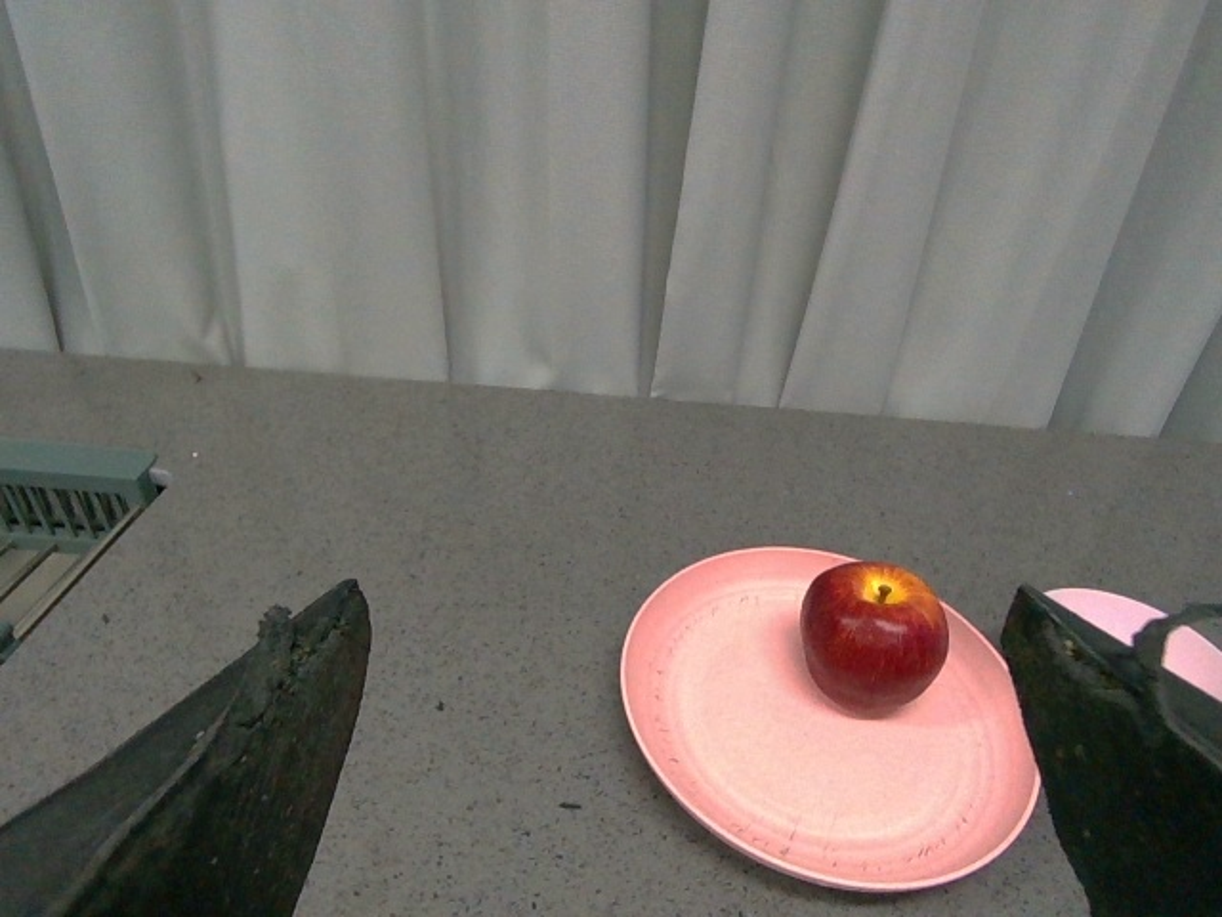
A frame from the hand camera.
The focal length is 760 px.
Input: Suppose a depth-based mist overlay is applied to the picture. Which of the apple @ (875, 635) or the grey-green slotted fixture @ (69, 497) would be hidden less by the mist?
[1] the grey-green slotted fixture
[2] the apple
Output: [2]
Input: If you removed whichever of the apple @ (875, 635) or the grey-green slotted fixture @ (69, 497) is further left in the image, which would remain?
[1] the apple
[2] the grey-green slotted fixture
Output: [1]
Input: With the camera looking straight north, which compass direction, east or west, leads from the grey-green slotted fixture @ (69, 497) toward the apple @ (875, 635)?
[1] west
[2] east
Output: [2]
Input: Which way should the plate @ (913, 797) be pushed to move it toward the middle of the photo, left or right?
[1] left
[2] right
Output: [1]
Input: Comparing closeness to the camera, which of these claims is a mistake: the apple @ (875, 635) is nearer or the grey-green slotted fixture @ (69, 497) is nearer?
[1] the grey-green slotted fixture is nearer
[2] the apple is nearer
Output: [1]
